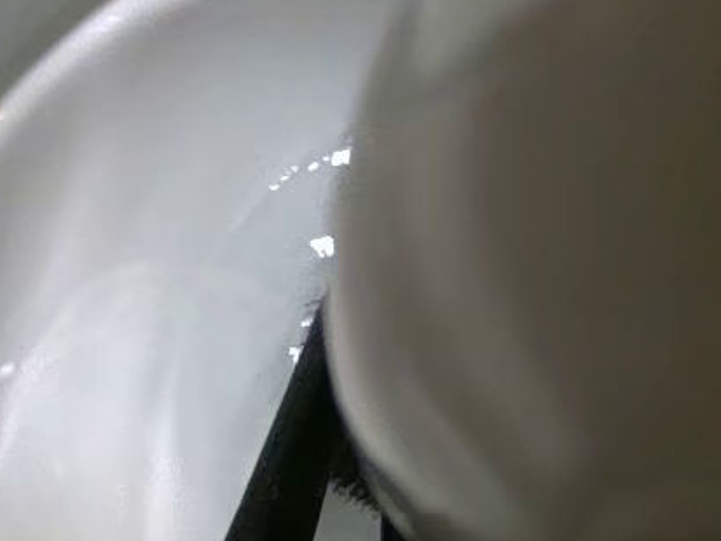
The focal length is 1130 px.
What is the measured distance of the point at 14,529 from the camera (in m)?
0.328

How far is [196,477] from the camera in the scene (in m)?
0.362

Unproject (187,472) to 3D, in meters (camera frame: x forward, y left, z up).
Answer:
(0.361, 0.056, -0.065)

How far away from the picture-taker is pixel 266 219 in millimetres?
355

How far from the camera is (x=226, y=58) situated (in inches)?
11.43

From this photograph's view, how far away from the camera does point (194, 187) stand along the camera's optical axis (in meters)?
0.330

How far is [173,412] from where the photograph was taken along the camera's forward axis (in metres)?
0.356

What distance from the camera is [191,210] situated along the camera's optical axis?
1.100 ft

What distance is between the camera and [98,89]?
0.283m

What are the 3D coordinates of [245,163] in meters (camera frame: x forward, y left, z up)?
(0.334, 0.034, 0.032)

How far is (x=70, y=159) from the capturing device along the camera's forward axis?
0.297 metres
